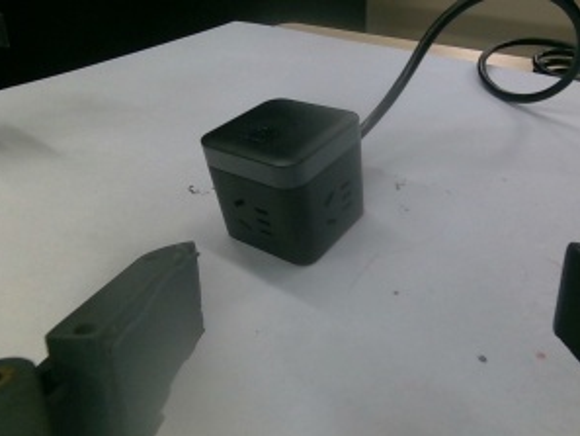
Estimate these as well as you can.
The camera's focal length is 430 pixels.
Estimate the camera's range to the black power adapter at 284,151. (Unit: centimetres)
18 cm
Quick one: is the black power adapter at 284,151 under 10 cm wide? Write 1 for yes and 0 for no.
1
